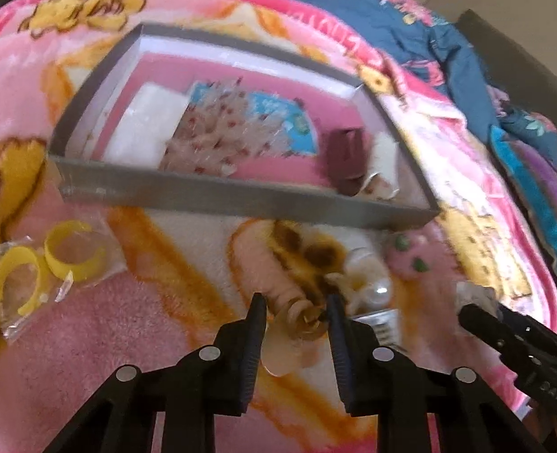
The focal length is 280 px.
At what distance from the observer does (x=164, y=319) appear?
124 millimetres

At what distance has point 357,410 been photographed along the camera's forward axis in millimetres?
62

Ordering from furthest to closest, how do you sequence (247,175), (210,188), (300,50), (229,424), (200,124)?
(300,50) > (247,175) > (200,124) > (210,188) > (229,424)

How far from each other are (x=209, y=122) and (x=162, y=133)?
0.035m

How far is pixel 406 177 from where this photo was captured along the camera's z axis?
0.867ft

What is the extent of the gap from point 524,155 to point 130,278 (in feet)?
2.875

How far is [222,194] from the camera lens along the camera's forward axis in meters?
0.156

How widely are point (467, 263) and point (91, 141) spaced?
0.372m

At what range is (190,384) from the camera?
0.063m

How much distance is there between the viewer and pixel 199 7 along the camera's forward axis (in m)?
0.363

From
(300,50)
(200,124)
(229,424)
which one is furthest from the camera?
(300,50)

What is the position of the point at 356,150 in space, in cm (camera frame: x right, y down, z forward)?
(6.9, -6.8, 23.3)

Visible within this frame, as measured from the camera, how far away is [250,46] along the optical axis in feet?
0.906

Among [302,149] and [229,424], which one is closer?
[229,424]

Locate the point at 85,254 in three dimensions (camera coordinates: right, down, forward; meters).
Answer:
(-0.101, 0.014, 0.118)

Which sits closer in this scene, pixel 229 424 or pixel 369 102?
pixel 229 424

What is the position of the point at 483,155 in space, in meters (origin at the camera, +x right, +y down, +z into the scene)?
(0.539, -0.195, 0.570)

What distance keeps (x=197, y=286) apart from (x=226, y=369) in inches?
2.97

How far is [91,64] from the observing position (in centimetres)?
20.3

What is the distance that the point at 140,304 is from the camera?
123mm

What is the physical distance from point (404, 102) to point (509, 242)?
31.2 cm

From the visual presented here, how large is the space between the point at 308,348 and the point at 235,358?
7.5cm

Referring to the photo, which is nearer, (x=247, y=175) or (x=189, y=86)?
(x=247, y=175)
